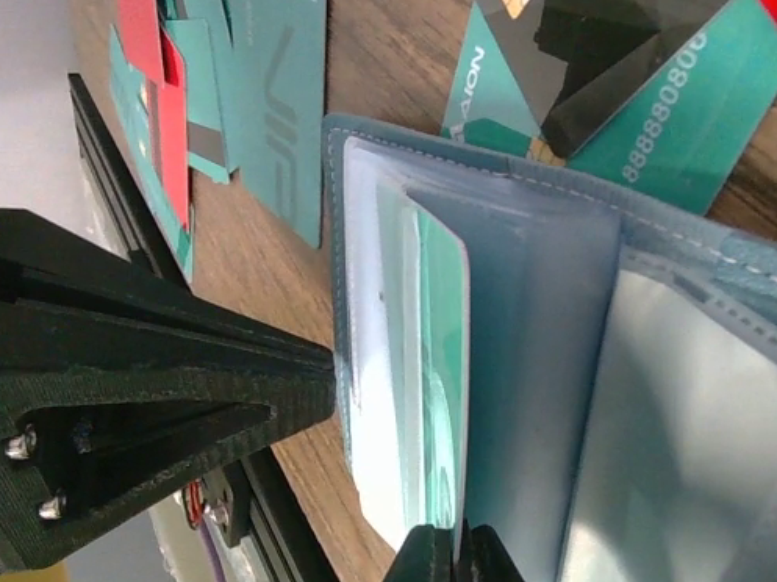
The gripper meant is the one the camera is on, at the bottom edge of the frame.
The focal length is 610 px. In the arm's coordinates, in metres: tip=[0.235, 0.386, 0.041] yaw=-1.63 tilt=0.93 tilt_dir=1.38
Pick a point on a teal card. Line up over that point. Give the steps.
Teal card: at (673, 144)
Where the gripper would land: (573, 501)
Gap right in the image ≈ 0.014 m
Gap up in the image ≈ 0.062 m
Image right, in the arm's axes = (cos(yaw), sin(yaw)) = (cos(-1.63), sin(-1.63)) = (-0.059, -0.998)
Image up, in the arm's axes = (-sin(yaw), cos(yaw)) = (0.998, -0.059)
Move = gap right * image right + gap up * image up = 0.014 * (-0.059, -0.998) + 0.062 * (0.998, -0.059) = (0.061, -0.018) m
New position = tip + move = (0.235, 0.386) + (0.061, -0.018) = (0.296, 0.368) m
Distance to move = sqrt(0.061^2 + (-0.018)^2) = 0.064 m
Lined up before moving (within 0.02 m)? 0.064 >= 0.02, so no
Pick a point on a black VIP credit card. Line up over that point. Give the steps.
Black VIP credit card: at (582, 32)
Where the gripper would land: (573, 501)
Gap right in the image ≈ -0.001 m
Gap up in the image ≈ 0.077 m
Image right, in the arm's axes = (cos(yaw), sin(yaw)) = (cos(-1.63), sin(-1.63)) = (-0.059, -0.998)
Image up, in the arm's axes = (-sin(yaw), cos(yaw)) = (0.998, -0.059)
Move = gap right * image right + gap up * image up = -0.001 * (-0.059, -0.998) + 0.077 * (0.998, -0.059) = (0.077, -0.004) m
New position = tip + move = (0.235, 0.386) + (0.077, -0.004) = (0.312, 0.382) m
Distance to move = sqrt(0.077^2 + (-0.004)^2) = 0.077 m
Lined up before moving (within 0.02 m)? 0.077 >= 0.02, so no
